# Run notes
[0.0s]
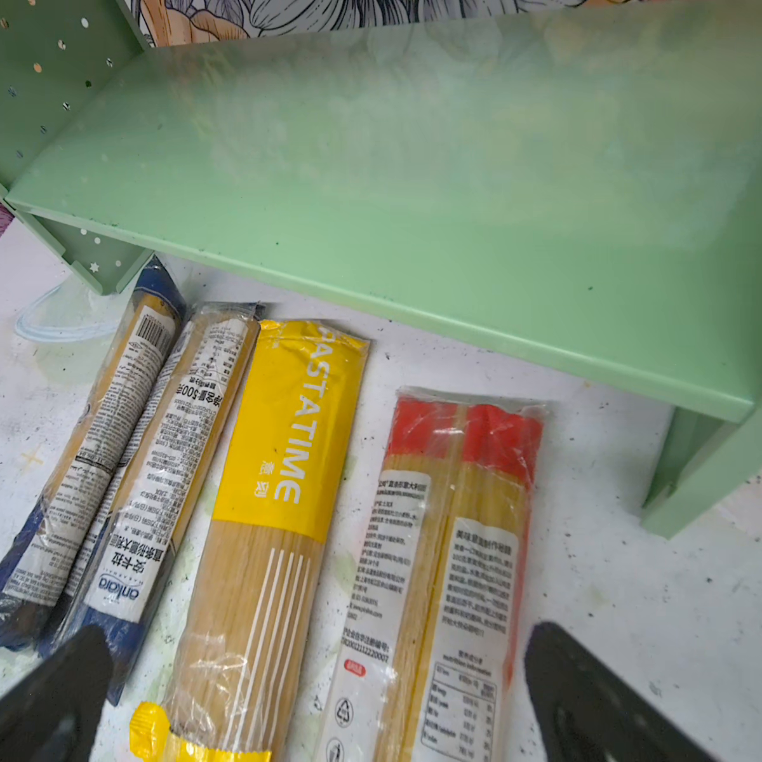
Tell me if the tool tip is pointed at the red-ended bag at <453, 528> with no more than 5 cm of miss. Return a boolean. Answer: False
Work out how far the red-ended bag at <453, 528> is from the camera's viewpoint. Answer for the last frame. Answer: Approximately 21.6 cm.
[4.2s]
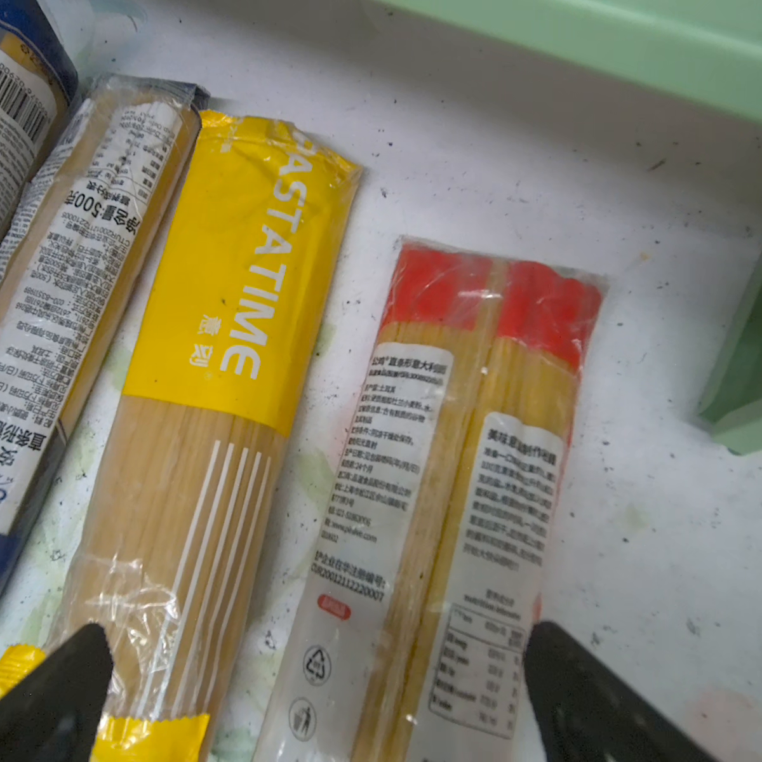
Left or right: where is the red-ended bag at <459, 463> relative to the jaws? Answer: The red-ended bag at <459, 463>? right.
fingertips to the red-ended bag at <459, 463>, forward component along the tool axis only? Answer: The red-ended bag at <459, 463> is 6.5 cm ahead.
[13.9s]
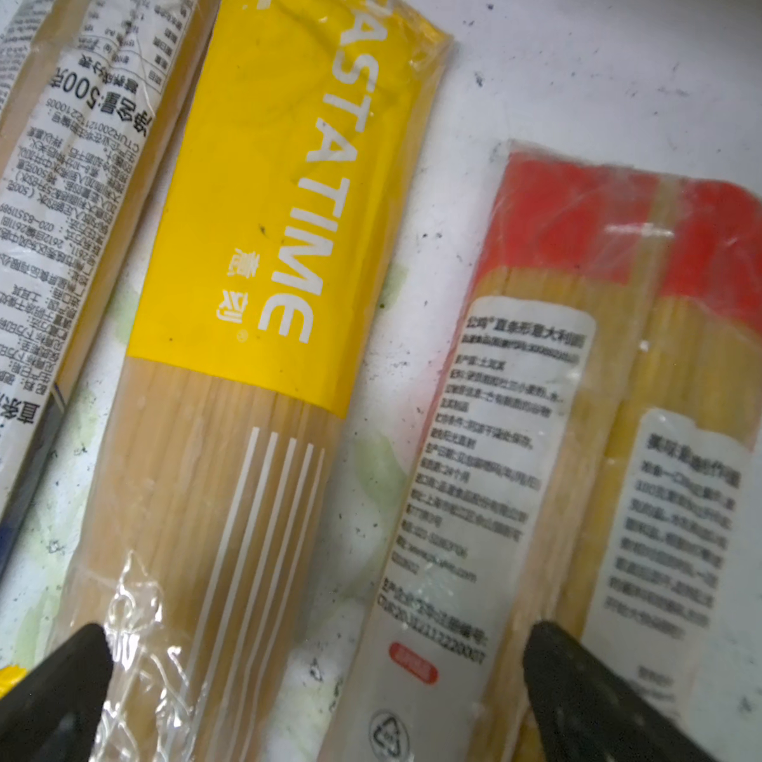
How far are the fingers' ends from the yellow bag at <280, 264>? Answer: 9.7 cm in a straight line.
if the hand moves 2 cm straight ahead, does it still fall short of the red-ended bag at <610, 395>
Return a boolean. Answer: True
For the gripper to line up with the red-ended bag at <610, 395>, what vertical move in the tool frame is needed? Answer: Jog 4.0 cm up.
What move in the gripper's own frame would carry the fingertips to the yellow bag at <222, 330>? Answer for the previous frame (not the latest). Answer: 3.8 cm to the left, 3.2 cm up and 11.1 cm forward in the hand's frame.
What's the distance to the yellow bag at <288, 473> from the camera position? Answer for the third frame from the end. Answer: Approximately 26.2 cm.
